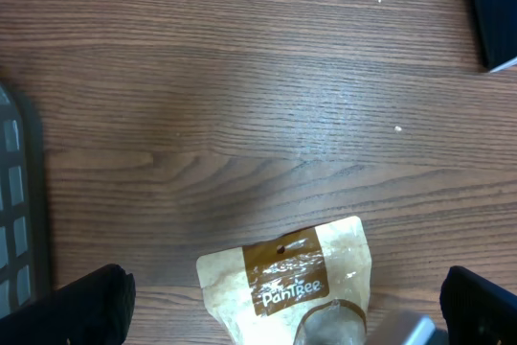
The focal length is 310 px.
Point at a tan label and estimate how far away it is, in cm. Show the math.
Location: (285, 260)
Edges: (249, 283), (323, 262)
Size in pixels = sqrt((323 - 249)**2 + (283 - 262)**2) = 77 px
Real size ~ 6.8 cm
Depth = focal length * real size / size in pixels = 310 * 6.8 / 77 = 27.4 cm
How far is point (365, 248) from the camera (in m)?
0.29
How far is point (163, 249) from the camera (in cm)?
27.9
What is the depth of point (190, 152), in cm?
26.9
